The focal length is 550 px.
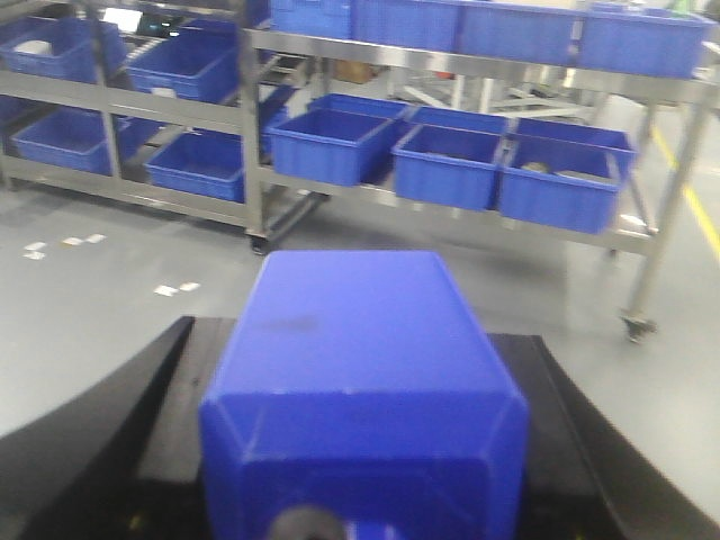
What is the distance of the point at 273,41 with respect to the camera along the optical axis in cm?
192.5

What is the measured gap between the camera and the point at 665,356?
179.1cm

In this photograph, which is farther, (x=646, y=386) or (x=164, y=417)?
(x=646, y=386)

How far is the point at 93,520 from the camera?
6.8 centimetres

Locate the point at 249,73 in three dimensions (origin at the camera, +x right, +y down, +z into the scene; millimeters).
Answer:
(-343, -609, 1978)

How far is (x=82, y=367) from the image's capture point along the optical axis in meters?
1.63

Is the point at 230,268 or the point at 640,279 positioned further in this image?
the point at 230,268

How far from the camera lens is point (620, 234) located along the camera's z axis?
5.719ft

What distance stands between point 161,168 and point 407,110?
3.518ft

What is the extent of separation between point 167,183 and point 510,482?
243.1cm

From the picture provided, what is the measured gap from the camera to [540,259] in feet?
7.67

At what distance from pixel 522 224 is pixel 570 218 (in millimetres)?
144

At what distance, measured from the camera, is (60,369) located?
5.288ft

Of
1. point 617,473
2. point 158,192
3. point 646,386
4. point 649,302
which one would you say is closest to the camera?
point 617,473

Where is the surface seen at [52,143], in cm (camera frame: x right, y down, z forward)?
(-139.6, -48.0, 265.5)

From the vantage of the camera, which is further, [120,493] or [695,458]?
[695,458]

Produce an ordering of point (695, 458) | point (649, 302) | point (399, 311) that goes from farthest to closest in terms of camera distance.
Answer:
point (649, 302), point (695, 458), point (399, 311)

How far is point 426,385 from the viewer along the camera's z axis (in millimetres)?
75

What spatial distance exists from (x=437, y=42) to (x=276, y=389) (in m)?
1.82

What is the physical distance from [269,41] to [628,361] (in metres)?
1.59

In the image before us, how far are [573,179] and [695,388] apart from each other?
725 mm

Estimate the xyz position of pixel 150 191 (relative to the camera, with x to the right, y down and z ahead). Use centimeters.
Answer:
(-84.3, -22.6, 239.5)

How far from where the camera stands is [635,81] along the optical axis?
1.58 metres
